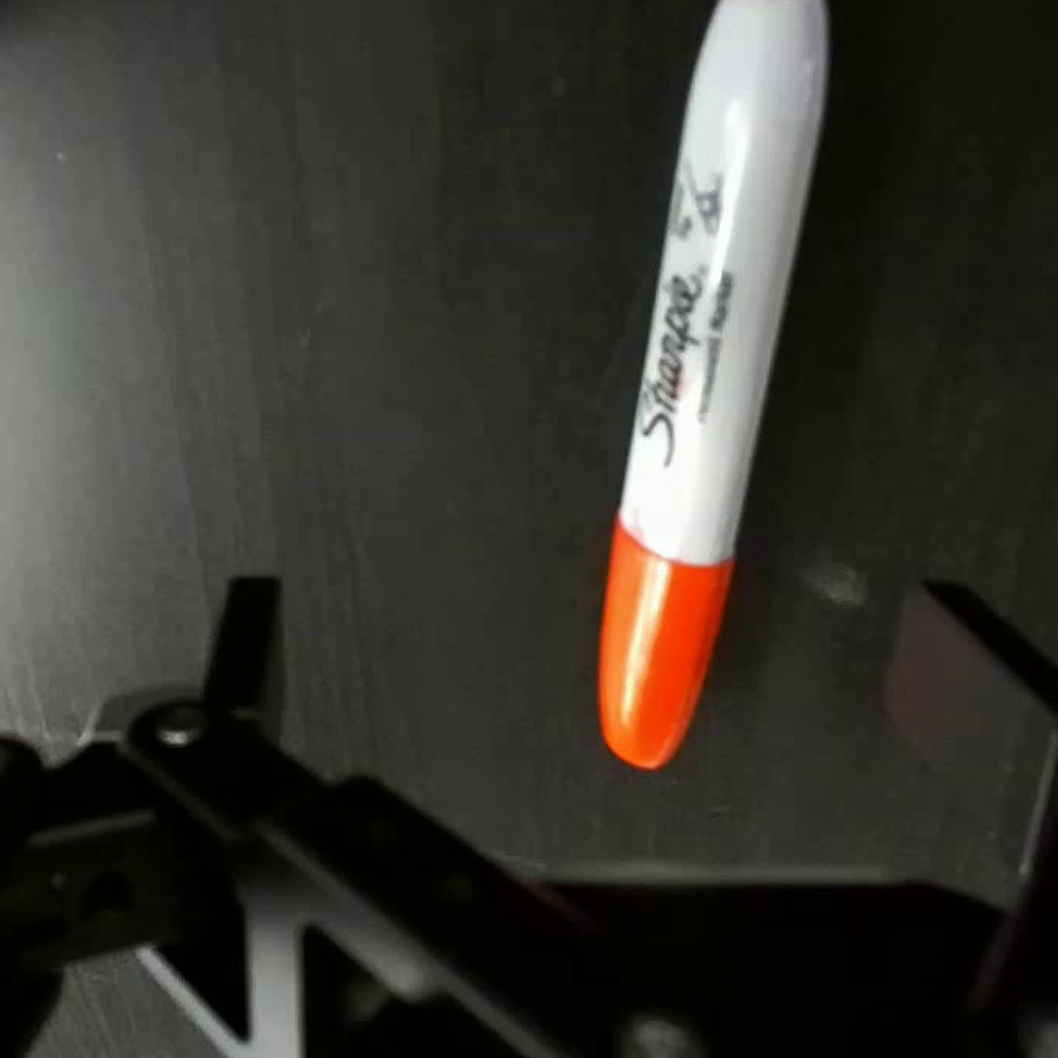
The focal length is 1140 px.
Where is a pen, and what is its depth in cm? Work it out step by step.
Location: (720, 298)
Opposite edges: (643, 364), (768, 385)
Apparent size = sqrt((768 - 643)**2 + (385 - 364)**2) = 127 px
Real size ~ 1.9 cm
Depth = focal length * real size / apparent size = 1140 * 1.9 / 127 = 17.1 cm
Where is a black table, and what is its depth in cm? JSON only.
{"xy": [373, 405], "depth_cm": 20.4}
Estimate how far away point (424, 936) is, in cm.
8.1
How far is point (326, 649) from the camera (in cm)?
23.7
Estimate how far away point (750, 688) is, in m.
0.23
